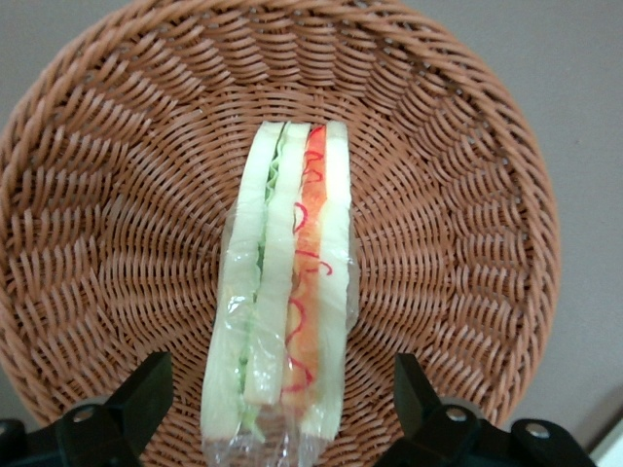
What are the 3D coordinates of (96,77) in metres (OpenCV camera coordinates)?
(-0.102, -0.076, 0.177)

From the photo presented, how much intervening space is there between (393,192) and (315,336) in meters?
0.118

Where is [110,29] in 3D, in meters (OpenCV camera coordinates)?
(-0.091, -0.093, 0.167)

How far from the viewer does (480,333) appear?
0.218 meters

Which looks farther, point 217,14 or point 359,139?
point 359,139

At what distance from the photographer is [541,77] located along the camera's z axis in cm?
23.4

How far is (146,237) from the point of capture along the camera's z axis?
22.6 cm

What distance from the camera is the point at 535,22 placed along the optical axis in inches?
9.00

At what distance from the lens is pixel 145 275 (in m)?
0.231

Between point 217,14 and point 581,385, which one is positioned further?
point 581,385

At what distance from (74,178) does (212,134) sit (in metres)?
0.077

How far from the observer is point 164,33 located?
175mm

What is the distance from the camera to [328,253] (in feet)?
0.501

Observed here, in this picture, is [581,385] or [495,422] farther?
[581,385]

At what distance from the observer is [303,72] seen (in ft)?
0.682

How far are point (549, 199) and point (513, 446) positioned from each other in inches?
5.19

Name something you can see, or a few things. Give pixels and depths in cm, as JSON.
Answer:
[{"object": "round reddish-brown wicker basket", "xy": [108, 195], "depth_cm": 22.4}, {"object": "sandwich", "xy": [287, 293], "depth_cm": 14.0}]
